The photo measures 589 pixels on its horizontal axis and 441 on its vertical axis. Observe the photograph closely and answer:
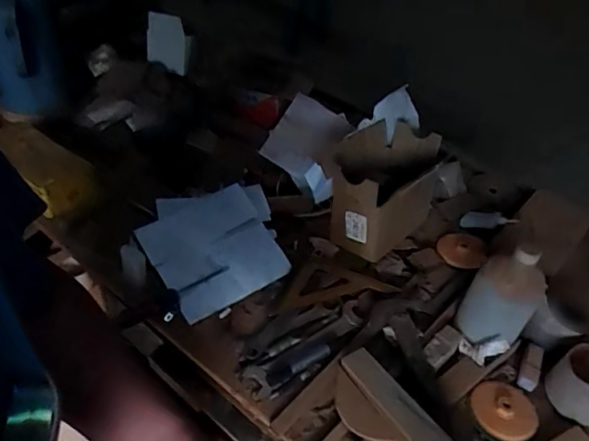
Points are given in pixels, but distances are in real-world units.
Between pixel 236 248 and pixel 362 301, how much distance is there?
244 millimetres

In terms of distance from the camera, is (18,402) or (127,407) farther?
(127,407)

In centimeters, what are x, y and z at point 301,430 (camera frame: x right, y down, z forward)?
(0.9, 29.0, 70.7)

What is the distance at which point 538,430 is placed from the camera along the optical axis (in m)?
0.723

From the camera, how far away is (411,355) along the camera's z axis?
0.781 meters

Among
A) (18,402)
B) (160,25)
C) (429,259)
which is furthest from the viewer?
(160,25)

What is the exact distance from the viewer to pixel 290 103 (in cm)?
111.2

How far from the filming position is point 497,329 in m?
0.810

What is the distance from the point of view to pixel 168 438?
39.5 centimetres

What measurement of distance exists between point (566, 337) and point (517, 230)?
0.671 feet

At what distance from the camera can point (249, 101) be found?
114.3cm

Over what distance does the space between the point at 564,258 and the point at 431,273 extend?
0.251 m

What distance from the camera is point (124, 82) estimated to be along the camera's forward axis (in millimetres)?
1250

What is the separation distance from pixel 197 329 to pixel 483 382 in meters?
0.443

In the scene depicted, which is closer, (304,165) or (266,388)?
(266,388)

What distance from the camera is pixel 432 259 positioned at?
0.935 metres

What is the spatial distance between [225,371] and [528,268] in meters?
0.465

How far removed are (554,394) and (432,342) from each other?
18.1 cm

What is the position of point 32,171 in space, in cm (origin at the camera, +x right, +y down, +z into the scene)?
(-44.0, -8.1, 85.9)

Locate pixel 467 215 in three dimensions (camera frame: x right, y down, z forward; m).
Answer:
(0.344, -0.010, 1.019)

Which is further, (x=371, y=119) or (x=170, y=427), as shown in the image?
(x=371, y=119)

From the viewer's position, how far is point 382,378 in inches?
27.84

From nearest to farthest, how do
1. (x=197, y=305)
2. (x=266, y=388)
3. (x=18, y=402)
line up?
1. (x=18, y=402)
2. (x=266, y=388)
3. (x=197, y=305)
